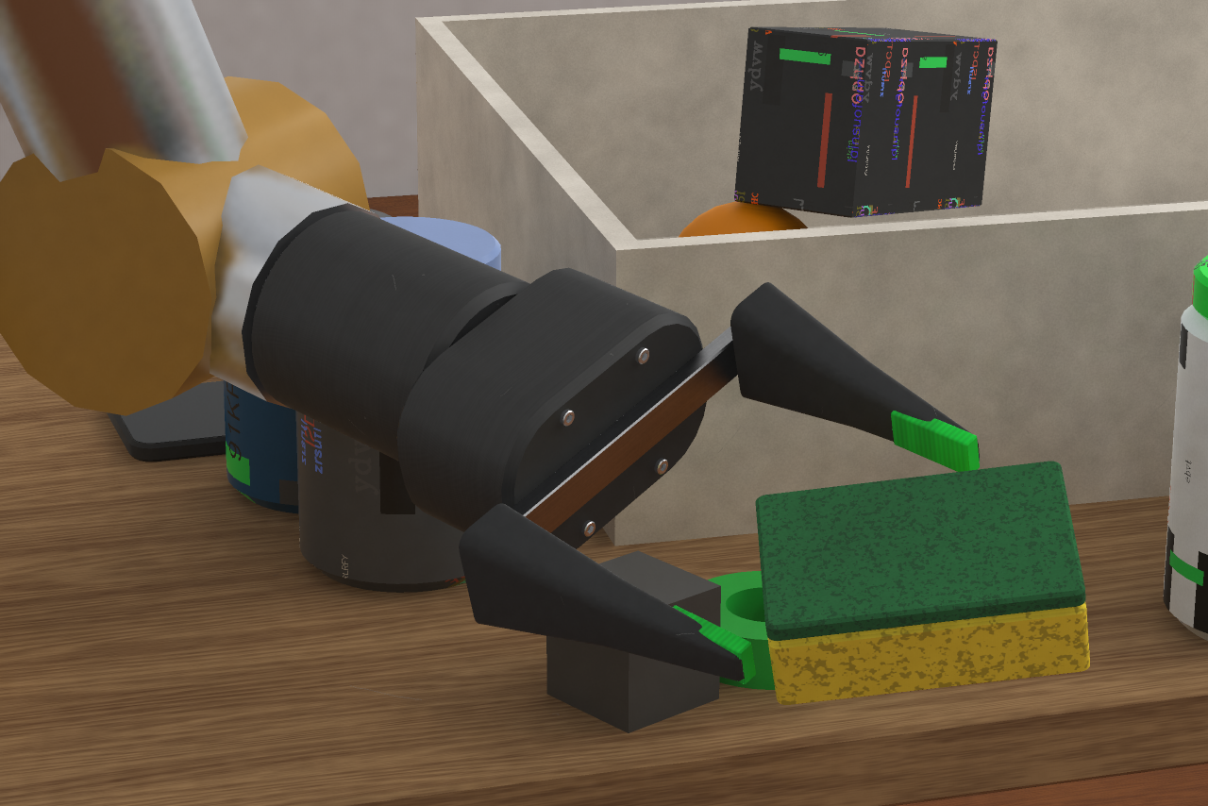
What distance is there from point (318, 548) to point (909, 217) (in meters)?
0.546

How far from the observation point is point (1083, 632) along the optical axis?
89.4cm

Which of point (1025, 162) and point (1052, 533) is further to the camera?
point (1025, 162)

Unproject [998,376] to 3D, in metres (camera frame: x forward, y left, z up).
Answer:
(1.290, -0.155, 0.011)

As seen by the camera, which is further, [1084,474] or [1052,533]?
[1084,474]

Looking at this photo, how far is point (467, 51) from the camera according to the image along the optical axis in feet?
5.032

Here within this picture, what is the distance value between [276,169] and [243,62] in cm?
315.4

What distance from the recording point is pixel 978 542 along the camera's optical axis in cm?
90.5

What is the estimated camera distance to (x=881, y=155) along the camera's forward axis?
4.684ft

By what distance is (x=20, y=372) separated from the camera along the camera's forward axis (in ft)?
4.810

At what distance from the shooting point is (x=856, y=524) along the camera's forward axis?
918 millimetres

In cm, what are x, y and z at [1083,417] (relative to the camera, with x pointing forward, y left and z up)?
(130.6, -19.1, -0.6)

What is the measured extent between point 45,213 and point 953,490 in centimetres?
32.2

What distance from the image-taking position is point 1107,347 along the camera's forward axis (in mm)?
1298

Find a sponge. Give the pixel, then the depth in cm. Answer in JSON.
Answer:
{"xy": [921, 583], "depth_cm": 89.6}

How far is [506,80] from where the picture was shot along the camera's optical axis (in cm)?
161.0

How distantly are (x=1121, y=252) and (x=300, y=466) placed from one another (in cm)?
33.2

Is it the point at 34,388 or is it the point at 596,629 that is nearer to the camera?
the point at 596,629
